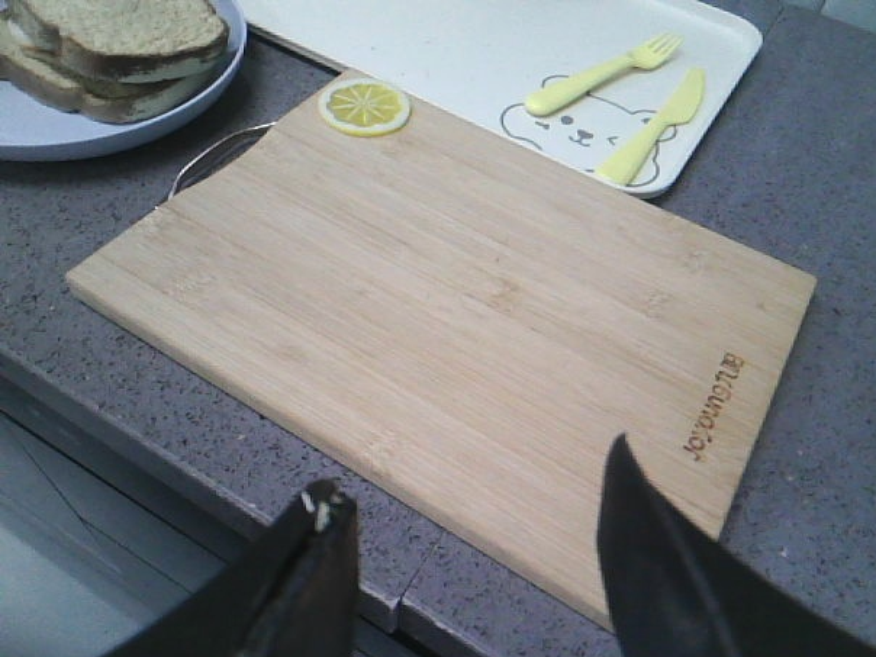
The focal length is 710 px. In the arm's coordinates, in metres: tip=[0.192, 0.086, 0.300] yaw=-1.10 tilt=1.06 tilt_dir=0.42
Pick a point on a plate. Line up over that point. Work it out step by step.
Plate: at (36, 131)
Going straight down, the gripper lands: below the picture
Error right in the picture ~ -0.248 m
Error up in the picture ~ 0.328 m
Picture right, in the arm's axes = (cos(yaw), sin(yaw)) = (cos(-1.10), sin(-1.10)) = (0.454, -0.891)
Picture up, in the arm's axes = (-sin(yaw), cos(yaw)) = (0.891, 0.454)
Move = error right * picture right + error up * picture up = -0.248 * (0.454, -0.891) + 0.328 * (0.891, 0.454) = (0.180, 0.370) m
New position = tip + move = (0.192, 0.086) + (0.180, 0.370) = (0.372, 0.456) m
Distance to move = sqrt(0.180**2 + 0.370**2) = 0.411 m
Lined up before moving (within 0.02 m)? 0.411 >= 0.02, so no
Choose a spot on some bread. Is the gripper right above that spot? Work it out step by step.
Bread: at (105, 39)
Going straight down, the gripper lands: below the picture
Error right in the picture ~ -0.199 m
Error up in the picture ~ 0.348 m
Picture right, in the arm's axes = (cos(yaw), sin(yaw)) = (cos(-1.10), sin(-1.10)) = (0.454, -0.891)
Picture up, in the arm's axes = (-sin(yaw), cos(yaw)) = (0.891, 0.454)
Move = error right * picture right + error up * picture up = -0.199 * (0.454, -0.891) + 0.348 * (0.891, 0.454) = (0.220, 0.335) m
New position = tip + move = (0.192, 0.086) + (0.220, 0.335) = (0.412, 0.421) m
Distance to move = sqrt(0.220**2 + 0.335**2) = 0.401 m
Lined up (within 0.02 m)? 0.401 >= 0.02, so no
